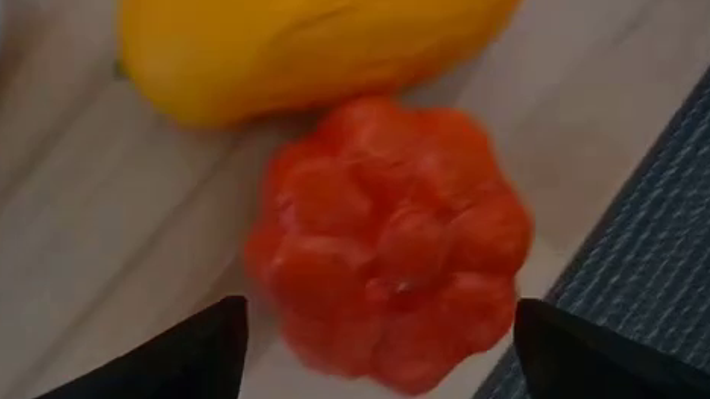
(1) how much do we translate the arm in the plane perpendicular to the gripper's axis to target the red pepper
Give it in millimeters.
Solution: 1 mm left and 17 mm up
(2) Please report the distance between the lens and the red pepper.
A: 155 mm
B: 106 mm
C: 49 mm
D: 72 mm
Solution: B: 106 mm
